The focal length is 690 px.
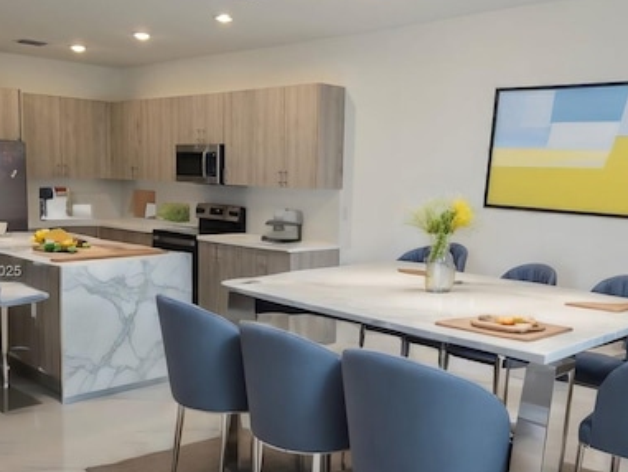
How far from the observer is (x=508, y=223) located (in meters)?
4.76

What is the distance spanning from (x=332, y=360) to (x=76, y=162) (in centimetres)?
592

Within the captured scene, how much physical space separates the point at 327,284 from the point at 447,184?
2.20m

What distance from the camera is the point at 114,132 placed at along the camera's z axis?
25.6 ft

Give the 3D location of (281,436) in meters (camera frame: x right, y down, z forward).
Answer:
(-0.12, 0.72, 2.46)

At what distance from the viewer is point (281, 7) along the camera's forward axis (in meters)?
4.83

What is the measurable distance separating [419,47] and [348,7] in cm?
74

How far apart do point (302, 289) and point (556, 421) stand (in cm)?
127

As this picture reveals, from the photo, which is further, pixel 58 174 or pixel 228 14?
pixel 58 174

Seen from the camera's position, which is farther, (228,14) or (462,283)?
(228,14)

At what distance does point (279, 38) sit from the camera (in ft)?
19.7

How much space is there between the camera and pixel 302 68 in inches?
243

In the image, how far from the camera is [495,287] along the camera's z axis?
3.38 m

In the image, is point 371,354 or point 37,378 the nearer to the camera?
point 371,354

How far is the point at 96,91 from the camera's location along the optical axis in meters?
8.03

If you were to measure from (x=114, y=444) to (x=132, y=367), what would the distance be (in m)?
0.95

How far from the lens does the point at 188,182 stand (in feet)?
22.6

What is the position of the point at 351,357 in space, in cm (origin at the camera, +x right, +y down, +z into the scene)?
(12, 38, 213)

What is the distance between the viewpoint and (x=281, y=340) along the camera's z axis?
7.83 feet

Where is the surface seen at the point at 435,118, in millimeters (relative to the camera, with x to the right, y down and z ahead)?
(912, -874, 5173)

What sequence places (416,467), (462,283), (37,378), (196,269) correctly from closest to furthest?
(416,467) < (462,283) < (37,378) < (196,269)

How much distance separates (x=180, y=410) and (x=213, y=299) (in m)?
3.26

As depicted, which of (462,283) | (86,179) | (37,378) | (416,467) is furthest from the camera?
(86,179)
